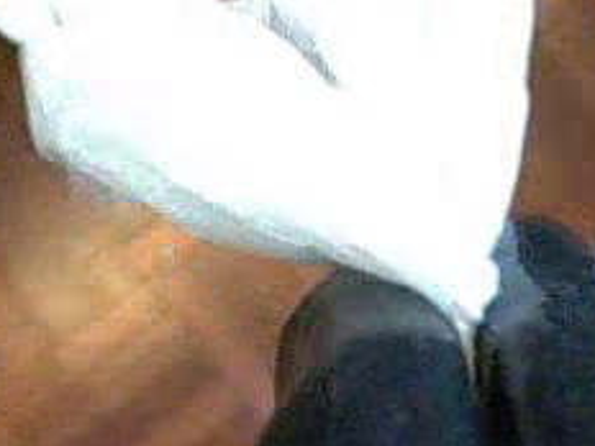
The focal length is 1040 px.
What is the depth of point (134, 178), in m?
0.082
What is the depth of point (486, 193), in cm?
8.3
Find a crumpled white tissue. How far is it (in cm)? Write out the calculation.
Pixel: (319, 83)
Edges: (11, 42), (529, 42)
Size in the image = 529 - 11 = 518 px
True size ≈ 4.3 cm
Depth = focal length · true size / size in the image = 1040 · 4.3 / 518 = 8.6 cm
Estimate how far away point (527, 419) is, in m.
0.063
